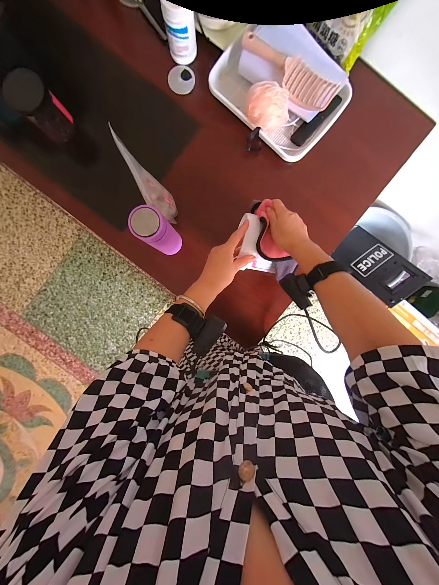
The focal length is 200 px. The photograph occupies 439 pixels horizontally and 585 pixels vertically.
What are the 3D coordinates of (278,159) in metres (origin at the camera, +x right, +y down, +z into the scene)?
(0.158, -0.354, 0.545)

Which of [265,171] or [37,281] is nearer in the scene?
[265,171]

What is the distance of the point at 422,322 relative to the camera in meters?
0.970

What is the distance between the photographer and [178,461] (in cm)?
19.7

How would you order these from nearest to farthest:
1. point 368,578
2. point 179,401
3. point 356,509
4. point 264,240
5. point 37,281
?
point 368,578
point 356,509
point 179,401
point 264,240
point 37,281

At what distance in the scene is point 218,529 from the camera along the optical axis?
0.146 m

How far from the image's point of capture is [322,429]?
0.700 ft

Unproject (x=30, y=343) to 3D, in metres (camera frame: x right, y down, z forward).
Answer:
(-1.198, 0.322, 1.297)

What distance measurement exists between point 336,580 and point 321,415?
128 millimetres

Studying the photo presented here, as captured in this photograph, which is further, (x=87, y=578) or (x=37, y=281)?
(x=37, y=281)

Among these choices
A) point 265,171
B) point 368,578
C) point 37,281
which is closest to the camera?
point 368,578

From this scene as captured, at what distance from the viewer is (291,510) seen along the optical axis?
15.3cm

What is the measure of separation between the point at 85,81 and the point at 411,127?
903mm

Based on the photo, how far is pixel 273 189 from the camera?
1.820 ft

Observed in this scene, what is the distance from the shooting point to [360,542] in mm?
132

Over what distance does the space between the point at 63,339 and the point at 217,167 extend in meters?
1.435

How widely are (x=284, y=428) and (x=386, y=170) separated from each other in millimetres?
637

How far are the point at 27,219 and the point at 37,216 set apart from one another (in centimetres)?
6.1

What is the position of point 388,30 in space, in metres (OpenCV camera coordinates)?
(0.441, -0.686, 0.533)

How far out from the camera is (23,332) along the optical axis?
1303 millimetres

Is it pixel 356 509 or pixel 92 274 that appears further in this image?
pixel 92 274

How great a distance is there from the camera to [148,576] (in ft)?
0.420

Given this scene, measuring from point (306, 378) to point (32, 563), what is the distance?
426mm
